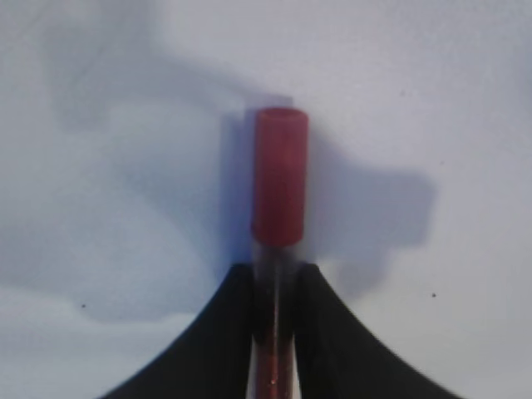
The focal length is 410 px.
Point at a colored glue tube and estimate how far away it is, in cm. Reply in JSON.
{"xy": [281, 128], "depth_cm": 9.4}
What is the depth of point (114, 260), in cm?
11.1
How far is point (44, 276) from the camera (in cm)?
11.2
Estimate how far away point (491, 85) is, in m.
0.098
